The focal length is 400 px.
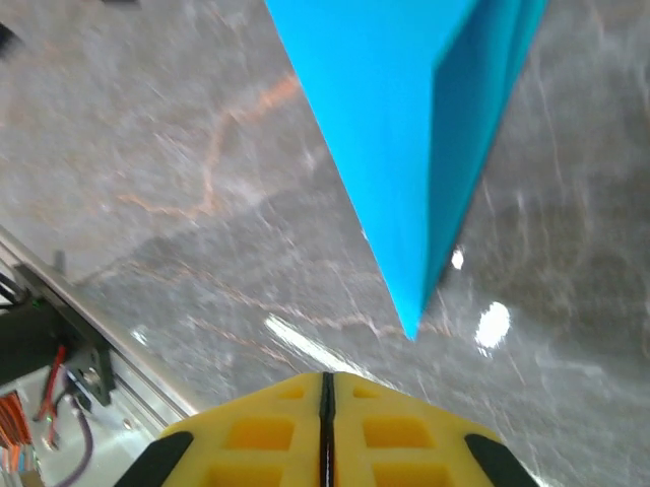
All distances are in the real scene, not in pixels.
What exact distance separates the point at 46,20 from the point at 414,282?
0.867 ft

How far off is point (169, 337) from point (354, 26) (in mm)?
208

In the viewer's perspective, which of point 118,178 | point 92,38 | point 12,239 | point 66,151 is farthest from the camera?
point 12,239

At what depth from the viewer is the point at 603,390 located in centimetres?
9.6

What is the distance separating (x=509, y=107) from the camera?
92 millimetres

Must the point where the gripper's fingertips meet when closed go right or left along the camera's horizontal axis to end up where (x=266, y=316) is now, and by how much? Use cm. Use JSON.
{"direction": "left", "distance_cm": 2.8}

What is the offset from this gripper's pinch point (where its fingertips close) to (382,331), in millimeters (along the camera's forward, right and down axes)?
(42, 18, -4)

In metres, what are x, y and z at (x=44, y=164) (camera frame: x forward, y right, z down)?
(0.300, -0.218, -0.058)

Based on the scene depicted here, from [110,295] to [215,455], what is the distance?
269 mm

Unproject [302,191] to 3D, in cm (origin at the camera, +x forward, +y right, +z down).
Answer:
(14.1, -1.0, -1.7)

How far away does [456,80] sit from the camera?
0.313ft

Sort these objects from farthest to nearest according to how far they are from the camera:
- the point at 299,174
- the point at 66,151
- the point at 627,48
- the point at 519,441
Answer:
the point at 66,151, the point at 299,174, the point at 519,441, the point at 627,48

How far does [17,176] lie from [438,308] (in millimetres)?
398

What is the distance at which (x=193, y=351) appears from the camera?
227 millimetres

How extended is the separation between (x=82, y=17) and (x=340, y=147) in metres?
0.177

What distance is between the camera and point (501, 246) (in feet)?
0.335

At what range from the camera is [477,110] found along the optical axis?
0.311 ft

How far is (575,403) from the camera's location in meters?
0.101

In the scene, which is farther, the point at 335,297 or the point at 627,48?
the point at 335,297

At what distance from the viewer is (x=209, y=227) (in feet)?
0.600

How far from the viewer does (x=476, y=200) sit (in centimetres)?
10.3

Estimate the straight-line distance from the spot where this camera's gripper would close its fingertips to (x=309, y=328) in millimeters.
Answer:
65

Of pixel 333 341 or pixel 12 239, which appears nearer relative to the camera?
pixel 333 341

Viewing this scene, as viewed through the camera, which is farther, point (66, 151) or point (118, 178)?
point (66, 151)

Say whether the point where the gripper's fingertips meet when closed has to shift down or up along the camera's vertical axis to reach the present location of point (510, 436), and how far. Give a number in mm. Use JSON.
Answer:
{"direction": "down", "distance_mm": 22}

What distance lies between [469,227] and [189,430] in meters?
0.081

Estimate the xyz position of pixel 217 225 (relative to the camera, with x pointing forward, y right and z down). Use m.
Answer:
(0.178, -0.050, -0.007)
